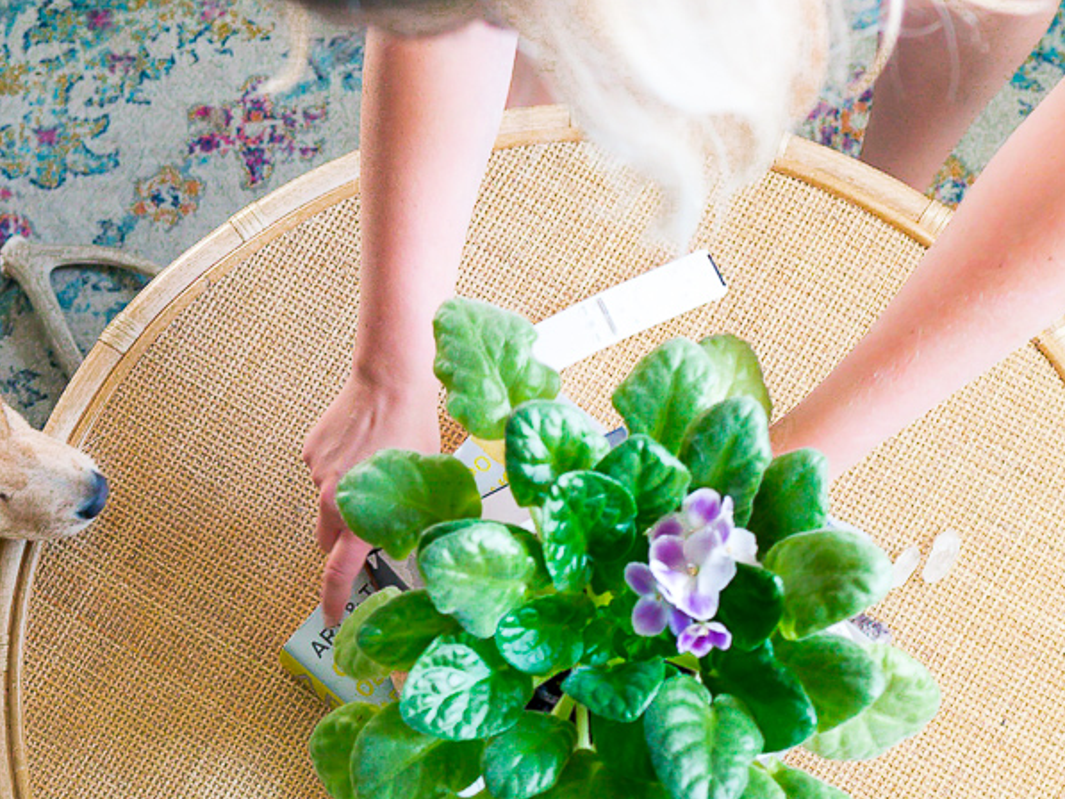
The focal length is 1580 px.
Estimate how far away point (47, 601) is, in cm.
99.7
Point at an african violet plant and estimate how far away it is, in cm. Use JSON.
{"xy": [618, 644], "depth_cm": 66.6}
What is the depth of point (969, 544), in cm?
95.9
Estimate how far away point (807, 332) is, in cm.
99.4
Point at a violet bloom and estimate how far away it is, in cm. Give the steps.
Pixel: (689, 571)
Endpoints: (675, 641), (716, 493)
Apparent size = √((716 − 675)² + (641 − 493)²) = 154 px
Physical size ≈ 6.1 cm
Distance from the camera = focal length × physical size ÷ apparent size = 1580 × 6.1 ÷ 154 = 62.6 cm
